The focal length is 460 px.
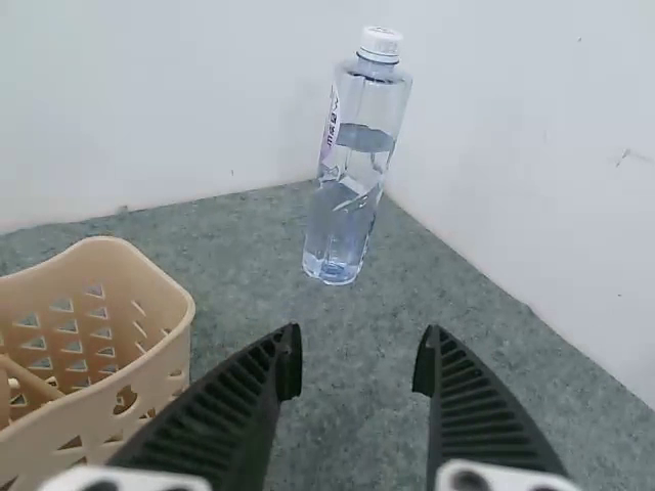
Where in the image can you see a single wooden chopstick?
(24,373)

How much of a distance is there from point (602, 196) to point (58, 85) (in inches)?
20.17

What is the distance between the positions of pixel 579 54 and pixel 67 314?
45.4 centimetres

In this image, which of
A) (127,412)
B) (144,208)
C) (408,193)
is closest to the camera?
(127,412)

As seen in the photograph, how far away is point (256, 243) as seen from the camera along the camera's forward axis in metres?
0.48

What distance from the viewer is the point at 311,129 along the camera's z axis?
2.046 feet

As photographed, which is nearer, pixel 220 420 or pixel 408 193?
pixel 220 420

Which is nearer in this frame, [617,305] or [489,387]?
[489,387]

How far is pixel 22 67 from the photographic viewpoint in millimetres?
401

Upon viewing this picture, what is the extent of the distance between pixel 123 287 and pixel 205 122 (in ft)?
1.02

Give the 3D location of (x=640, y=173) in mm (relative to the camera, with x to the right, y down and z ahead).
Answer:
(262, -63, 400)

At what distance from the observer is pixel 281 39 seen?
52.7 cm

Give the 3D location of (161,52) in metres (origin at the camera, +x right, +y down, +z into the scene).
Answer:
(-0.175, -0.193, 0.461)

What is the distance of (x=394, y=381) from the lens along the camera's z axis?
1.220 ft

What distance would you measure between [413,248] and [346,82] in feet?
0.71

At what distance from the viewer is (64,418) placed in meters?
0.18

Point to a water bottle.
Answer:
[353, 164]

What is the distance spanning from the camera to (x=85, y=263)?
0.25 metres

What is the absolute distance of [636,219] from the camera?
411 millimetres
